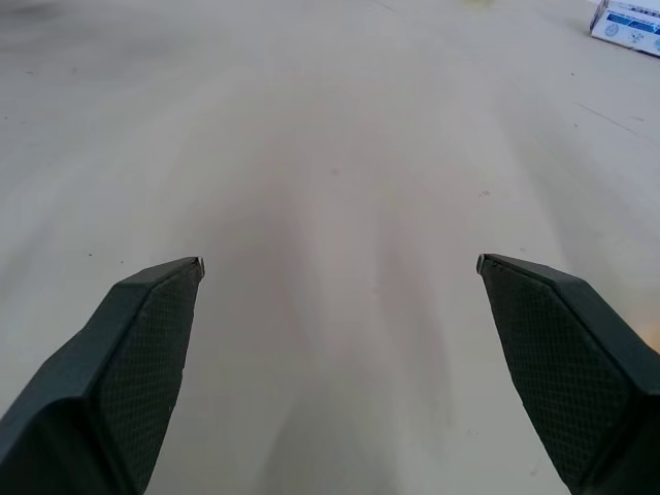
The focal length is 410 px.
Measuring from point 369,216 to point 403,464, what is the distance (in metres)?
0.106

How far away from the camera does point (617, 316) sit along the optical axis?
0.217 feet

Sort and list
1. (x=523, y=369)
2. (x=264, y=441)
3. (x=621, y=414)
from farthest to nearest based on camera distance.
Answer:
(x=264, y=441) → (x=523, y=369) → (x=621, y=414)

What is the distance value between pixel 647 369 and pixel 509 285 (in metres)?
0.032

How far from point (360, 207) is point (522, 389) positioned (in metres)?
0.124

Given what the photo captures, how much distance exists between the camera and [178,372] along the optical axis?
8.2 cm

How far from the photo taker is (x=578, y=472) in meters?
0.066

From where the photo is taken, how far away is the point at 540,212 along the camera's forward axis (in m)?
0.219

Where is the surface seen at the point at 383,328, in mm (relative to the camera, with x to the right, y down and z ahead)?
(22, 30, 151)

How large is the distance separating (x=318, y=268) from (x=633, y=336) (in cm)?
11.4

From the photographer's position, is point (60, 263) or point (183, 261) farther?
point (60, 263)

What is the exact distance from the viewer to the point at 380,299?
15.9 centimetres

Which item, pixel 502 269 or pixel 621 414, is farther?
pixel 502 269

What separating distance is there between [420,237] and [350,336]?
0.064 metres

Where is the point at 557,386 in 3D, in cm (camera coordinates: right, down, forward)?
(4.1, 2.5, 7.1)

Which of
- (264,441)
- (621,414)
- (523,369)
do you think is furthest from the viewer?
(264,441)

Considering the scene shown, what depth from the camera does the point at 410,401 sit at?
13.4cm

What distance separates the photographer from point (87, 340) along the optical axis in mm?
62

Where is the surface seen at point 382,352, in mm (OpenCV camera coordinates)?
(21, 38, 144)

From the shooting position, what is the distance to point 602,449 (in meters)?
0.061

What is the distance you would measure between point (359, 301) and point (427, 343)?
0.029 meters

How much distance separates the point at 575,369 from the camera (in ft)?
0.216

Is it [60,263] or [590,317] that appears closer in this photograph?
[590,317]
